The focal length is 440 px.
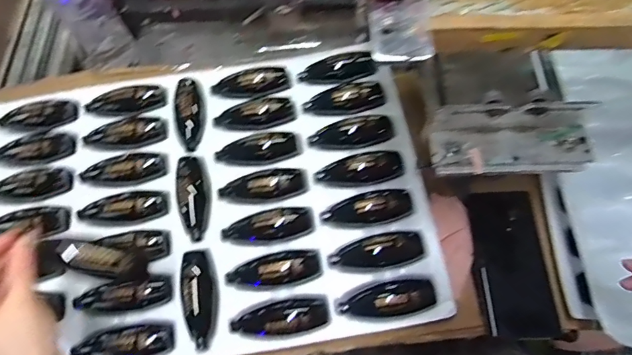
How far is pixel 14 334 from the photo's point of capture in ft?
1.057

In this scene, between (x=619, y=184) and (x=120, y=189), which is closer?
(x=619, y=184)

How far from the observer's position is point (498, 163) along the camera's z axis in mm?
387

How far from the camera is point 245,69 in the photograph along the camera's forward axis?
59.4cm

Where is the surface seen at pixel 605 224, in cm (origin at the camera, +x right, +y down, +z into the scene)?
(29.9, 4.9, 45.3)

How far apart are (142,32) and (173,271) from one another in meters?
0.389

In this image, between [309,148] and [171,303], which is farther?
[309,148]

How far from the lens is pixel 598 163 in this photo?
47.1cm

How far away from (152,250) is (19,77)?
0.415m

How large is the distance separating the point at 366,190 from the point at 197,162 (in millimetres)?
211

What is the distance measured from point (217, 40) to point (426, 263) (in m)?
0.457

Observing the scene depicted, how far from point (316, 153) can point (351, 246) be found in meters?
0.124

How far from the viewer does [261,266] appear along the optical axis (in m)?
0.470

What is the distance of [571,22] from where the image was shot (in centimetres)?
24.4

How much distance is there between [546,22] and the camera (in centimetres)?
24.4

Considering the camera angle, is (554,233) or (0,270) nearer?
(0,270)

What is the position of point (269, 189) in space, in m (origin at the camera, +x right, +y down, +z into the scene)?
(-0.054, 0.014, 0.509)

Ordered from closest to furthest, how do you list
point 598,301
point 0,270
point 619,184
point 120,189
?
point 0,270 < point 598,301 < point 619,184 < point 120,189

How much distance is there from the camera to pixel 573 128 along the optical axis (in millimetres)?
394

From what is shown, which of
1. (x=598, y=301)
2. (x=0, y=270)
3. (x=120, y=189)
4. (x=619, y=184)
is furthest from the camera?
(x=120, y=189)

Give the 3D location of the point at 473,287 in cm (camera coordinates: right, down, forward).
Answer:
(17.6, 12.3, 48.9)

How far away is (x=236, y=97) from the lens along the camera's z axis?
1.927 feet

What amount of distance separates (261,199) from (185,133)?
0.440 feet
